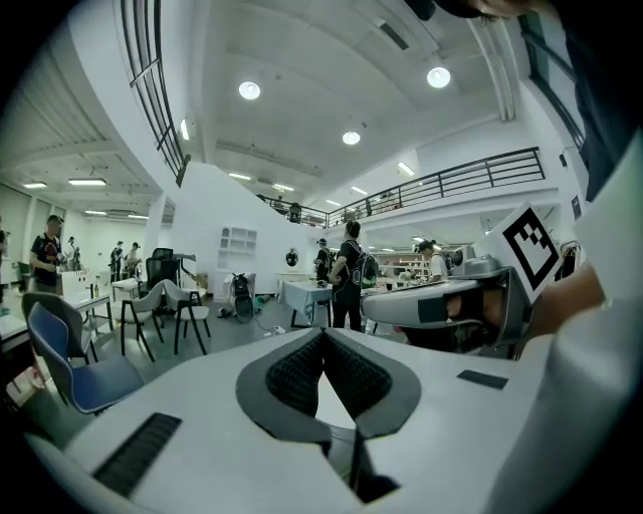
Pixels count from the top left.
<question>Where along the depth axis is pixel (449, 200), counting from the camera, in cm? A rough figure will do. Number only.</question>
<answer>299</answer>
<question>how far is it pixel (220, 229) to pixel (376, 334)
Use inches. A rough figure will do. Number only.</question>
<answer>174</answer>
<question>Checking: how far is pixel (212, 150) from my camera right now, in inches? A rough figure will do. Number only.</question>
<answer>210</answer>
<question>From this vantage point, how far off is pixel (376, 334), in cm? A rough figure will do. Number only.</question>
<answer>231</answer>
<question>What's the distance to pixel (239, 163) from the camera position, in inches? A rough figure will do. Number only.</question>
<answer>267</answer>
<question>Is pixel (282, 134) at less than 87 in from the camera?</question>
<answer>No</answer>
